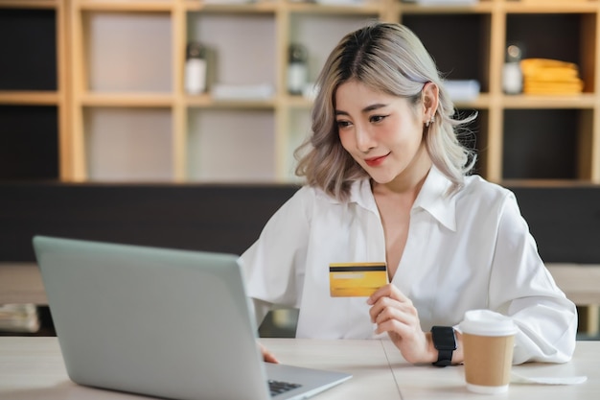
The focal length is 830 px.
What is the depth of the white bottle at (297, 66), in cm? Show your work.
Edges: (298, 44), (297, 94)
Physical size: about 22.5 cm
Apparent size = sqrt((298 - 297)^2 + (94 - 44)^2) = 50 px
Distance from the camera = focal length * physical size / apparent size = 830 * 22.5 / 50 = 373.5 cm
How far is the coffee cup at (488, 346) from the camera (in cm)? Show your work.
Edges: (487, 309), (487, 394)
Physical size: about 13.7 cm
Apparent size = 394 - 309 = 85 px
Distance from the camera = focal length * physical size / apparent size = 830 * 13.7 / 85 = 133.8 cm
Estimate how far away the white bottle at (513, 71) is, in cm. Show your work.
Edges: (512, 43), (512, 94)
Physical size: about 22.3 cm
Apparent size = 94 - 43 = 51 px
Distance from the camera = focal length * physical size / apparent size = 830 * 22.3 / 51 = 362.9 cm
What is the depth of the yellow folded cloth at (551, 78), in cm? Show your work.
Edges: (523, 80), (582, 80)
Physical size: about 26.1 cm
Apparent size = 582 - 523 = 59 px
Distance from the camera = focal length * physical size / apparent size = 830 * 26.1 / 59 = 367.2 cm
